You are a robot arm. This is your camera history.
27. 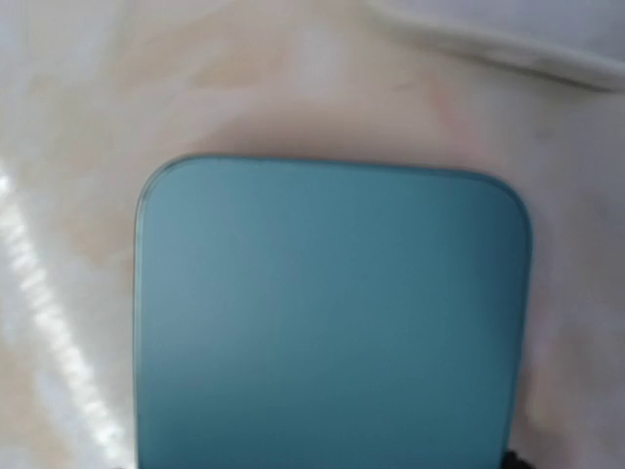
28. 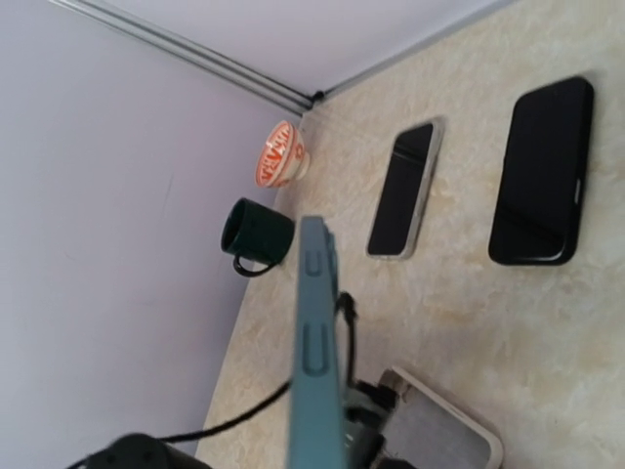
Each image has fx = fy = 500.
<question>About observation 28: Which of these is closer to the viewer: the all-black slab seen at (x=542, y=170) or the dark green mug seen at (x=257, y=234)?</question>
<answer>the all-black slab</answer>
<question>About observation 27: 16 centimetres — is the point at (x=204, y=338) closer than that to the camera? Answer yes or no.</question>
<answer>yes</answer>
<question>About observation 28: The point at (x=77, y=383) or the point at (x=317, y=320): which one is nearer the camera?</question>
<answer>the point at (x=317, y=320)</answer>
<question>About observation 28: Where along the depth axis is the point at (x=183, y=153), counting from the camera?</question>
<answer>~86.3 centimetres</answer>
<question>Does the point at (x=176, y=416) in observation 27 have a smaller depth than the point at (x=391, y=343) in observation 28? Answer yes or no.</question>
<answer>yes</answer>
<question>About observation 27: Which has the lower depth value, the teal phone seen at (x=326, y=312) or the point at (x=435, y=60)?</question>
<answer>the teal phone seen at (x=326, y=312)</answer>
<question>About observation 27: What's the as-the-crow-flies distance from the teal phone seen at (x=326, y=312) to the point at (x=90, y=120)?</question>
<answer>~6.5 centimetres</answer>
